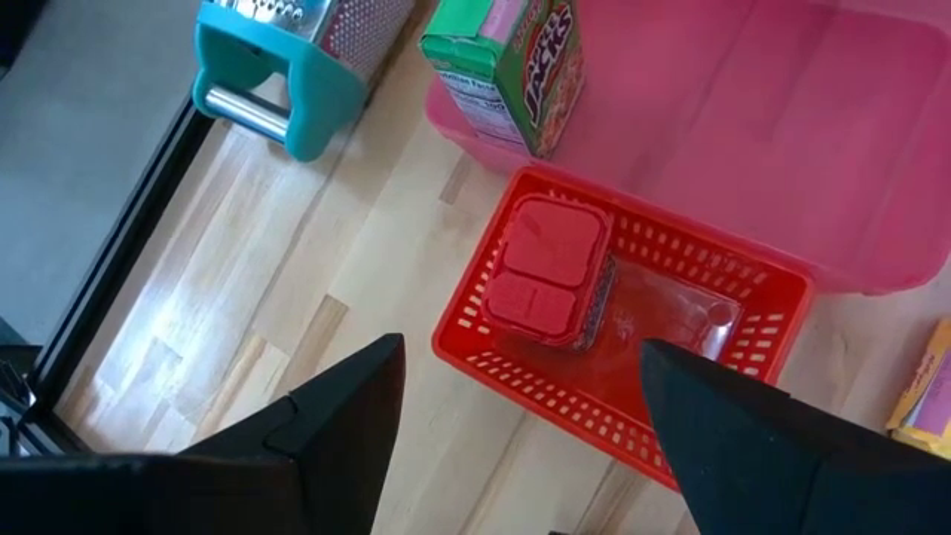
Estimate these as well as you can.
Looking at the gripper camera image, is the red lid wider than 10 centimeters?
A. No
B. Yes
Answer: A
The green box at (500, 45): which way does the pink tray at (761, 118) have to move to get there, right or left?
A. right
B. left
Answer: B
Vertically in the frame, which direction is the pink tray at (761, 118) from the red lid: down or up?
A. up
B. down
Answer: A
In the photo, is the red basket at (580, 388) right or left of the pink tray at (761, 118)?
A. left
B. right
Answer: A
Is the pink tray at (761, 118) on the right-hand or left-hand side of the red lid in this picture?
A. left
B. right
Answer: B
